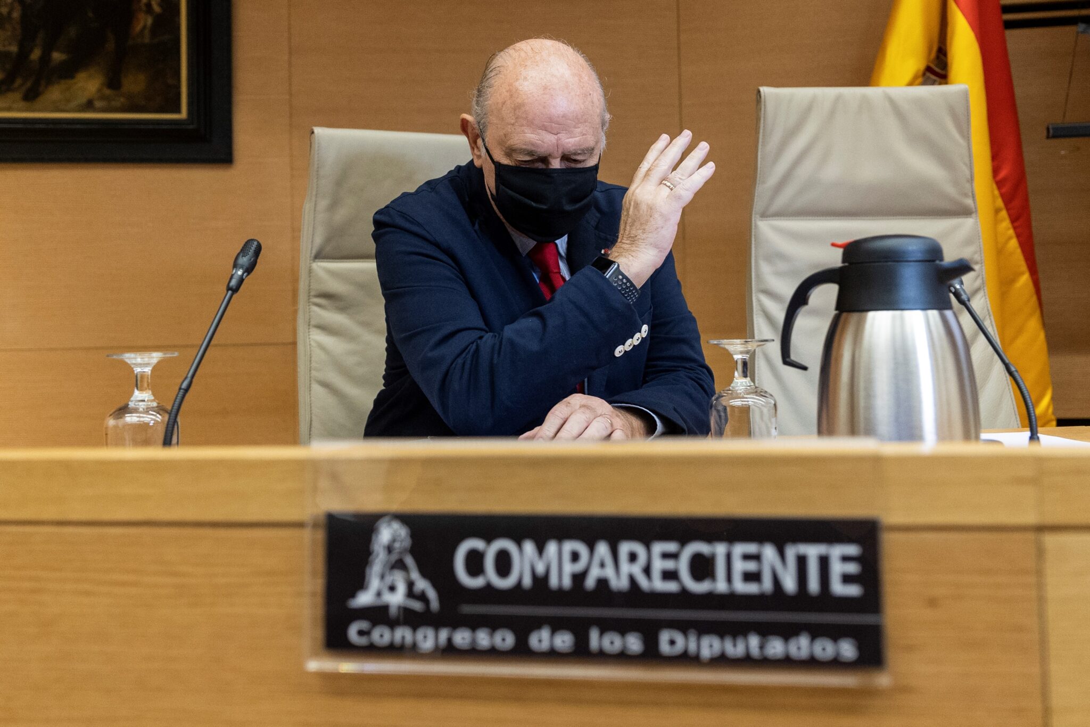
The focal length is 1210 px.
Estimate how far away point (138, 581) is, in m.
0.85
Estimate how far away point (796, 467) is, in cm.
81.1
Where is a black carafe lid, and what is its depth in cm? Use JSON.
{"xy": [896, 275], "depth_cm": 103.1}
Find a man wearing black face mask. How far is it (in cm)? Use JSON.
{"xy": [542, 275], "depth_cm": 173.0}
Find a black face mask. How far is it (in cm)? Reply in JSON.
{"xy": [543, 197], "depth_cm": 160.4}
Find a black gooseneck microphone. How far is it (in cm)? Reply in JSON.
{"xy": [232, 288], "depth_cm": 141.3}
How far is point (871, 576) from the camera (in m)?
0.80
